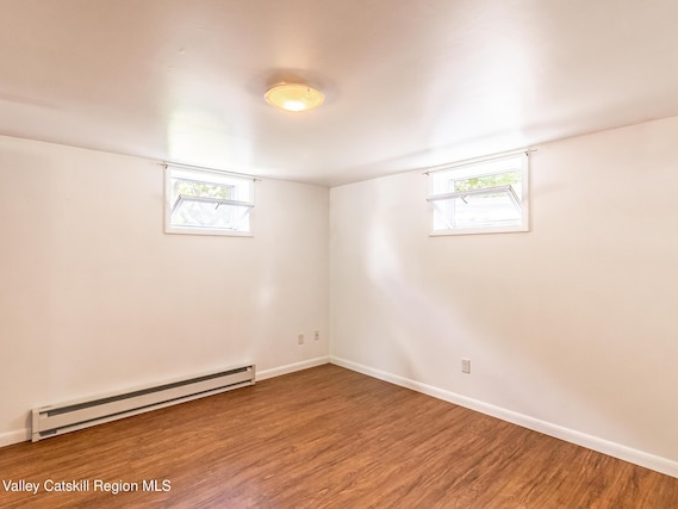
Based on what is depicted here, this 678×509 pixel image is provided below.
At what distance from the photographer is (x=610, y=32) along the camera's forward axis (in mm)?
1449

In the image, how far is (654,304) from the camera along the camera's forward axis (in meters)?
2.39

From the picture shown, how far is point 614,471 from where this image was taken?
7.68ft

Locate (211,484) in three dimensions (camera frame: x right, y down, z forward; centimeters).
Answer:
(-77, 139, 212)

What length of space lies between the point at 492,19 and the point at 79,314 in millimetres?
3386

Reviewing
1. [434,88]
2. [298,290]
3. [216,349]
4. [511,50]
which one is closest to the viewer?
[511,50]

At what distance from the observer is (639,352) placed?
2440mm

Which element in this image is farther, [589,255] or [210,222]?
[210,222]

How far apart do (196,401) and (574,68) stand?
3777 mm

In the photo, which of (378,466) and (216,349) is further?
(216,349)

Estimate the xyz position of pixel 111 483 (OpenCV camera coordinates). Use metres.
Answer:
(-1.38, 1.38, 2.11)

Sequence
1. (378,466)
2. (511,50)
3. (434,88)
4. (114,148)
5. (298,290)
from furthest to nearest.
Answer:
(298,290) > (114,148) > (378,466) > (434,88) > (511,50)

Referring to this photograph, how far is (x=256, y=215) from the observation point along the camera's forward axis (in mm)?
4017

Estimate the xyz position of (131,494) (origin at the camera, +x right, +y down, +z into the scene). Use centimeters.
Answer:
(-120, 138, 202)

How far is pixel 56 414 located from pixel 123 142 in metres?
2.18

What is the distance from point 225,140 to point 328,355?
120 inches

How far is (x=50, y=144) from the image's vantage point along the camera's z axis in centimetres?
273

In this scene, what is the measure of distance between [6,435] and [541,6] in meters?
4.04

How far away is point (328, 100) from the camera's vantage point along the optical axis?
6.67 ft

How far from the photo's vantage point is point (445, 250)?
3.51 m

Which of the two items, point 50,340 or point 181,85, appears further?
point 50,340

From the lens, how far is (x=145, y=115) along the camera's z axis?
7.25 ft

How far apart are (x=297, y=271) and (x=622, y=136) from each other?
3.25 meters
